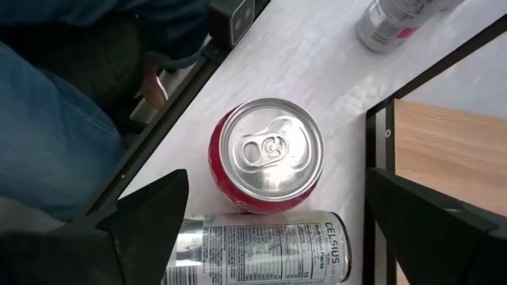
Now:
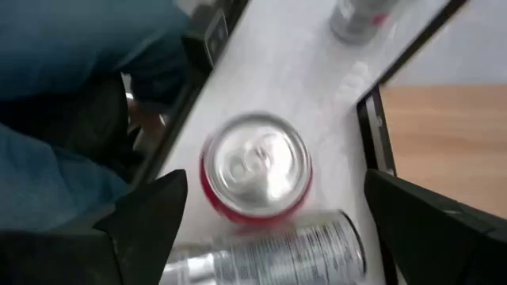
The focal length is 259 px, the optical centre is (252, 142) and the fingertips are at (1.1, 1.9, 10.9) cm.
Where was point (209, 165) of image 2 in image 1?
[222, 140]
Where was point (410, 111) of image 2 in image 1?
[420, 128]
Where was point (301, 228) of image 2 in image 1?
[294, 222]
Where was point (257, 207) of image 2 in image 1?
[263, 192]
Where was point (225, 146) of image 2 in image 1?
[242, 124]
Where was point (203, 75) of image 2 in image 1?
[222, 54]
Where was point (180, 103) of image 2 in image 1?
[191, 76]
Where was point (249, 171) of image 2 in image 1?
[262, 155]
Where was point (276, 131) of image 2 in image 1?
[296, 120]
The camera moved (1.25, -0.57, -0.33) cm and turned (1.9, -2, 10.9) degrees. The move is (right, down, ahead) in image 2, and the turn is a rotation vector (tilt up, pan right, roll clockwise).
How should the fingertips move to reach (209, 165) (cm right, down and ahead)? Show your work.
Match in image 1: (222, 140)
Lens distortion: small
With the camera's turn undone = (222, 140) rotated by (-1.9, 2, -10.9) degrees = (232, 153)
Parallax in x = 232 - 209 = 23 px
Pixels from centre = 232 - 252 = -20 px
Depth = (focal length · move right - pixels from centre · move ahead) / parallax = (259 · 1.25 - (-20) · (-0.33)) / 23 = (323.75 - 6.6) / 23 = 317.15 / 23 = 13.8 cm
Right of the camera = (x - centre x) · depth / focal length = (209 - 252) · 13.8 / 259 = -2.3 cm
Down from the camera = (y - centre y) · depth / focal length = (165 - 142) · 13.8 / 259 = 1.2 cm
From the fingertips = (right, down, depth) - fingertips = (-2.3, 1.2, 13.8) - (1.1, 1.9, 10.9) = (-3.4, -0.7, 2.9) cm
Would the fingertips close on that exact spot? no
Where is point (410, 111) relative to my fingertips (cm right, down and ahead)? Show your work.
Match in image 1: (420, 128)
Lens distortion: small
With the camera's turn undone = (420, 128) rotated by (-1.9, 2, -10.9) degrees = (427, 103)
Parallax in x = 427 - 410 = 17 px
Pixels from centre = 427 - 252 = 175 px
Depth = (focal length · move right - pixels from centre · move ahead) / parallax = (259 · 1.25 - 175 · (-0.33)) / 17 = (323.75 - (-57.75)) / 17 = 381.5 / 17 = 22.4 cm
Right of the camera ≈ 13.8 cm
Down from the camera ≈ -2.7 cm
From the fingertips = (right, down, depth) - fingertips = (13.8, -2.7, 22.4) - (1.1, 1.9, 10.9) = (12.7, -4.6, 11.5) cm
Would the fingertips close on that exact spot? no
